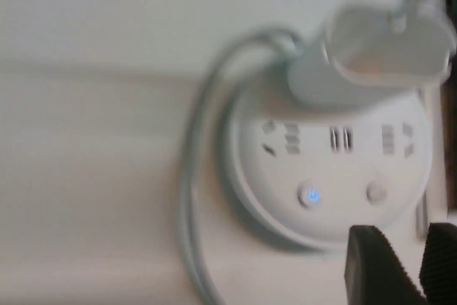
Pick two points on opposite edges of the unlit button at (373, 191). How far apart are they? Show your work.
Physical span ≈ 1.4 cm
Edge pixels: (367, 185), (382, 200)
Apparent span = √((382 - 367)² + (200 - 185)²) = 21 px
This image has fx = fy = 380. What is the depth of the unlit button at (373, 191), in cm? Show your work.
Depth = focal length · physical span / apparent span = 380 · 1.4 / 21 = 25.3 cm
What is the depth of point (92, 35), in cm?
25.4
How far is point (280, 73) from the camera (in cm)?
25.1
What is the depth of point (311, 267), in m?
0.265
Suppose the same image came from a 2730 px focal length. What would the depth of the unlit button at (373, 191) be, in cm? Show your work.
Depth = focal length · physical span / apparent span = 2730 · 1.4 / 21 = 182.0 cm
